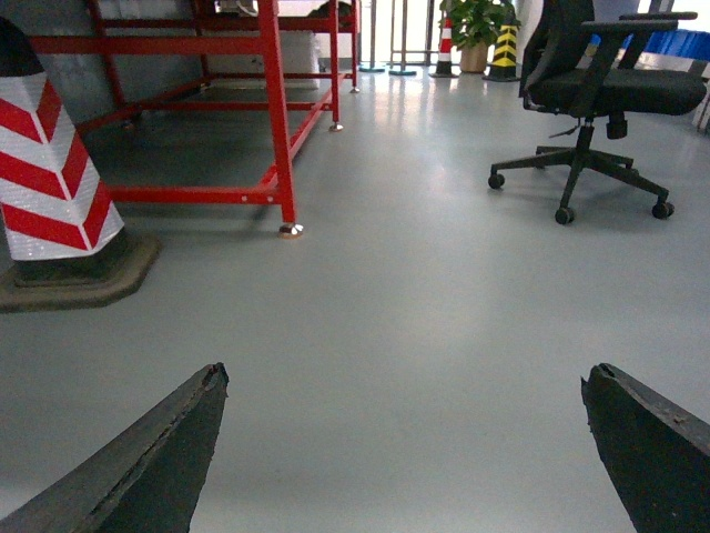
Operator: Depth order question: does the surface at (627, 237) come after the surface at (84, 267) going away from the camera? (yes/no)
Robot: Yes.
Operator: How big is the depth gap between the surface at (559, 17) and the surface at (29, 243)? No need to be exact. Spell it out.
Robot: Thirty-one centimetres.
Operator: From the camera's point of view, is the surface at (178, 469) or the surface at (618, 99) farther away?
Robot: The surface at (618, 99).
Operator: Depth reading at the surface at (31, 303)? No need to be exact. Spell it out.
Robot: One hundred seven centimetres.
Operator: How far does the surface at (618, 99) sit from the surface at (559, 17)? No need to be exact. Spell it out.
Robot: Thirty-two centimetres.
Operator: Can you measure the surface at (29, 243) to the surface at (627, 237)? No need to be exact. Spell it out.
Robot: One hundred seventy centimetres.
